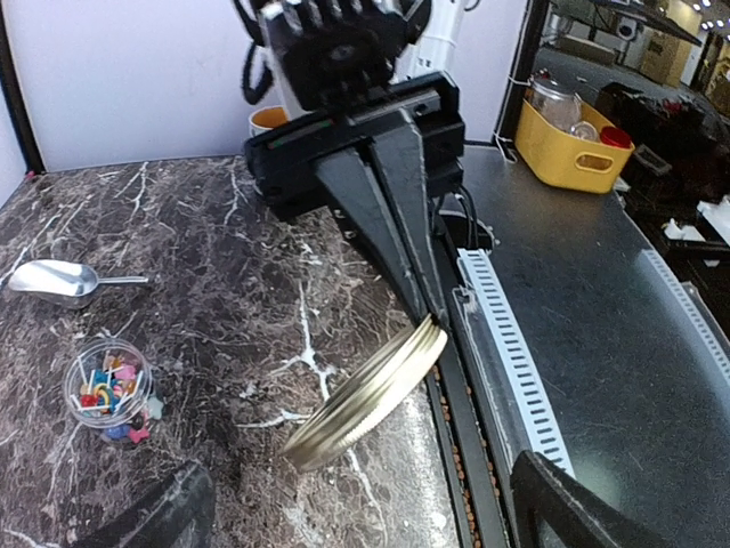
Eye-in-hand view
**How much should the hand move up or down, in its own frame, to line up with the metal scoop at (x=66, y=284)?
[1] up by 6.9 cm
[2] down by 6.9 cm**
2

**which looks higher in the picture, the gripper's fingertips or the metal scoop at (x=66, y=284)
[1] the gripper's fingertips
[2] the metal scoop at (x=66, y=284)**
2

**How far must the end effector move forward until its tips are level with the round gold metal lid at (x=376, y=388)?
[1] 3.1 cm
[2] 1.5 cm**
1

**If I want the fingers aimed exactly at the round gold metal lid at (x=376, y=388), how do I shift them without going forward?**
Right by 0.4 cm, up by 0.7 cm.

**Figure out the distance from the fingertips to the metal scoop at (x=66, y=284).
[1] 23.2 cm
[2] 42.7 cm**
2

